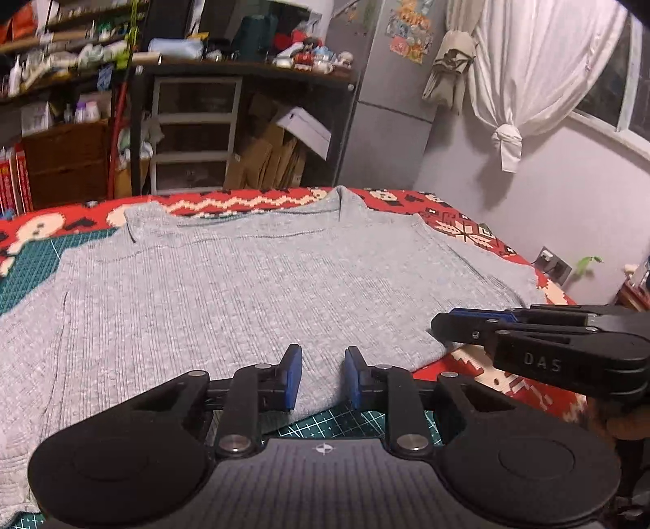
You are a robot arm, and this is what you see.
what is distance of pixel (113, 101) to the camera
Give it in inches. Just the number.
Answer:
35.7
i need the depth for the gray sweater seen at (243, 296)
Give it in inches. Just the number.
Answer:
8.0
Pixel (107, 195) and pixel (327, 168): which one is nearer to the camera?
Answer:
pixel (107, 195)
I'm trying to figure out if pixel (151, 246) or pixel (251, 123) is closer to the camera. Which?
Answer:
pixel (151, 246)
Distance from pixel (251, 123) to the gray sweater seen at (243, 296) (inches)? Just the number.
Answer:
59.8
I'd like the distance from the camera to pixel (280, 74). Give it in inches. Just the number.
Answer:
41.9
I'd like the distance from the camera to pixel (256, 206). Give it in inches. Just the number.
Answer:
13.9
